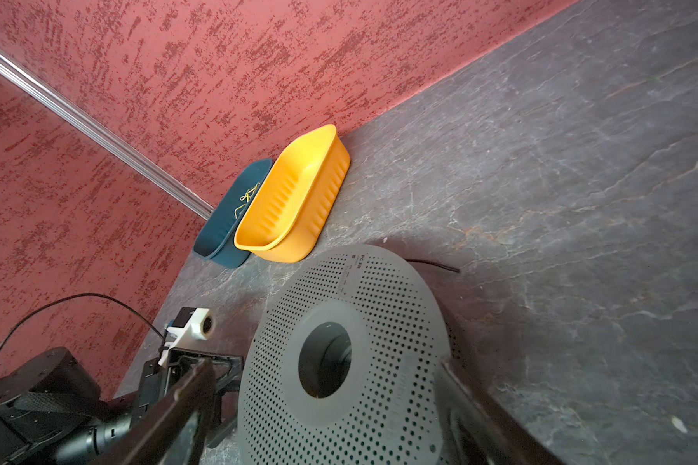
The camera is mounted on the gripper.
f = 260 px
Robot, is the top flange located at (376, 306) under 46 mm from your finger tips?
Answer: Nope
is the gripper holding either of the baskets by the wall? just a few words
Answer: no, neither one
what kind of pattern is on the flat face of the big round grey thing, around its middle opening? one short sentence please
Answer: it's covered in lots of small round holes.
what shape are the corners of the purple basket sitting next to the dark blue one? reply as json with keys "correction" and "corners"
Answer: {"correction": "the basket next to the dark blue one is yellow, not purple", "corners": "rounded"}
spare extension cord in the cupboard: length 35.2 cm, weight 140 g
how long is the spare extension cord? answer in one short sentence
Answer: the spare extension cord is 35.2 cm long.
